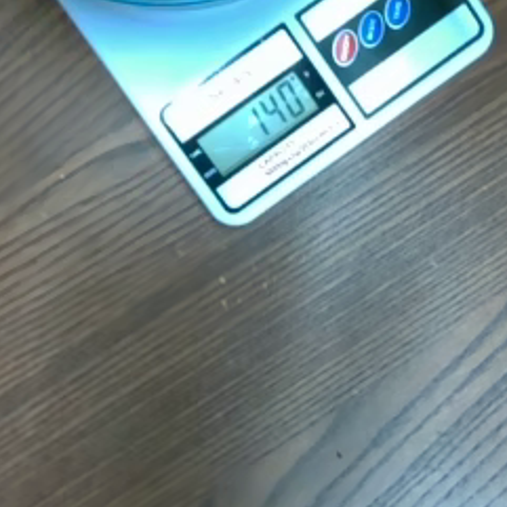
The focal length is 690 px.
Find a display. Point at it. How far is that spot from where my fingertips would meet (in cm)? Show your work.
Where the fingertips would meet: at (261, 414), depth ~ 9.5 cm
Display: at (261, 120), depth ~ 30.2 cm
Ahead = object depth - fingertip depth = 30.2 - 9.5 = 20.7 cm
Right of the fingertips ~ -0.2 cm
Down from the fingertips ~ -5.6 cm
Straight-line distance = sqrt(ahead**2 + right**2 + down**2) = sqrt(20.7**2 + (-0.2)**2 + (-5.6)**2) = 21.4 cm
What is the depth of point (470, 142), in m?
0.320
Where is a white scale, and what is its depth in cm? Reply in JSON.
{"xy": [268, 76], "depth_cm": 30.0}
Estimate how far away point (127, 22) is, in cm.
29.7
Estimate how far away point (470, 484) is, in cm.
31.5
